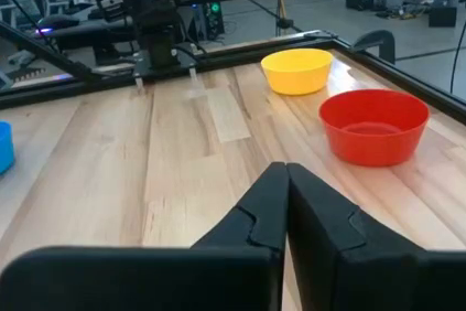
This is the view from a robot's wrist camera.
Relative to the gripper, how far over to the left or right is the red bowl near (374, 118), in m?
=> About 0.136 m right.
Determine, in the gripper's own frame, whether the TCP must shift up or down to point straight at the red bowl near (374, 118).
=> Shift down.
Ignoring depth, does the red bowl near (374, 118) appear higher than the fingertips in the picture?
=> Yes.
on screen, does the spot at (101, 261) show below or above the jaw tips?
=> In the photo, the spot at (101, 261) is below the jaw tips.
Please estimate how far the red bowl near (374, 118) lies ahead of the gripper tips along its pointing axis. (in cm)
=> Still 32.2 cm.
